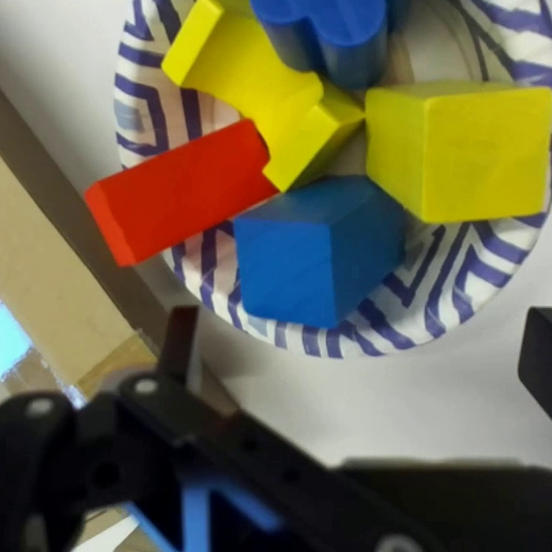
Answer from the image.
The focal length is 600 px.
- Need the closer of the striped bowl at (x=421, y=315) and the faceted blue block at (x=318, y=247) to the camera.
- Going with the faceted blue block.
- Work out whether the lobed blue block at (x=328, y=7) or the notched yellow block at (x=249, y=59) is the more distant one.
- The notched yellow block is more distant.
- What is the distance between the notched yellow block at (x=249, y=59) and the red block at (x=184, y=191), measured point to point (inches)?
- ~1.8 in
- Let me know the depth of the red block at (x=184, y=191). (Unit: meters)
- 0.189 m or so.
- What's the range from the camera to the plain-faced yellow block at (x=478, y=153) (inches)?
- Its depth is about 5.2 in.
